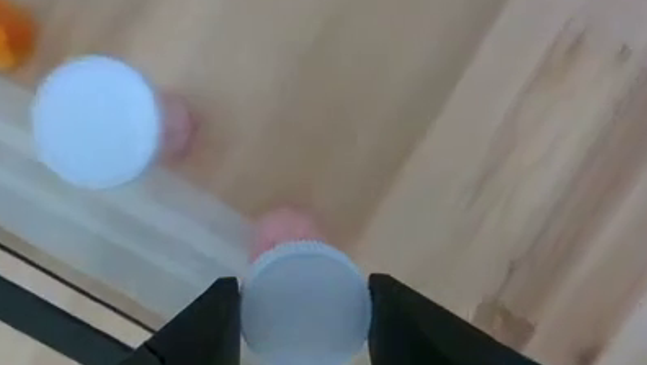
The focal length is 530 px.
Out of point (54, 120) and point (154, 267), which is closer in?
Answer:
It's point (54, 120).
Depth reading at the pink white-capped bottle at (98, 118)?
Answer:
Approximately 10.0 centimetres.
how far the pink white-capped bottle at (98, 118) from point (598, 346)
Answer:
It comes to 34.5 centimetres.
